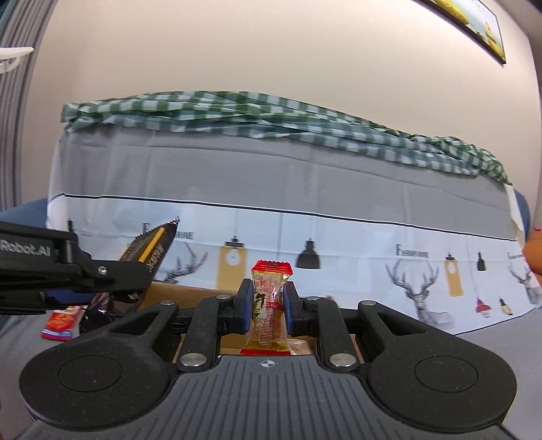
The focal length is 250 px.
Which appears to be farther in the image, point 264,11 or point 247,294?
point 264,11

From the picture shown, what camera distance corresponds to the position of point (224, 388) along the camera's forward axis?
1.83 inches

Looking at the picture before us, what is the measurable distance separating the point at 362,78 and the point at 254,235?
629 mm

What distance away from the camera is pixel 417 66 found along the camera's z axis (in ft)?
2.28

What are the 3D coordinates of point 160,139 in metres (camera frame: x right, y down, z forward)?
(-0.251, -0.202, 0.524)

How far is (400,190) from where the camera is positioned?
613 mm

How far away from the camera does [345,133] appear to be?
577mm

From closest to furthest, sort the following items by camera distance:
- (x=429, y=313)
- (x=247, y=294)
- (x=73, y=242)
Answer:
(x=73, y=242) < (x=247, y=294) < (x=429, y=313)

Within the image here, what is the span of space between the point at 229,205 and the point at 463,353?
52.8cm

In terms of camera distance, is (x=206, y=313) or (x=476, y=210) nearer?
(x=206, y=313)

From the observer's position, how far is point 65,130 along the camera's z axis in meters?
0.45

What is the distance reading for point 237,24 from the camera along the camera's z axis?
0.61 m

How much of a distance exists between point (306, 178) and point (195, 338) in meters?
0.54

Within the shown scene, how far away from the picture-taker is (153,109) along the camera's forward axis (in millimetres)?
487

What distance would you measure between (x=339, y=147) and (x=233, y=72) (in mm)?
393

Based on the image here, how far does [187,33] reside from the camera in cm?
59.9

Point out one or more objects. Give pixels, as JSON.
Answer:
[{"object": "small clear-and-red candy", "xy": [269, 304]}]

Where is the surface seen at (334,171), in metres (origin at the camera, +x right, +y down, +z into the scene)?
(0.157, -0.134, 0.586)
